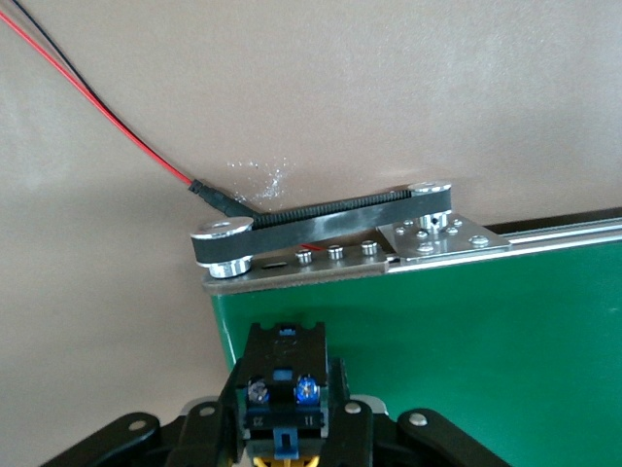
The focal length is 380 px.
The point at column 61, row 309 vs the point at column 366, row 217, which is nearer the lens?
the point at column 366, row 217
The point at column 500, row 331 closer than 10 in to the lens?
yes
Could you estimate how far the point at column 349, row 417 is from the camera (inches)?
around 4.4 in
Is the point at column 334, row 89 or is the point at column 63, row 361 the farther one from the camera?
the point at column 63, row 361
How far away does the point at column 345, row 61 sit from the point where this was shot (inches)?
around 7.8 in
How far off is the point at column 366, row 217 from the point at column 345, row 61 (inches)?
around 3.5 in
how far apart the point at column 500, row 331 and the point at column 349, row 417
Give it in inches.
around 3.7 in
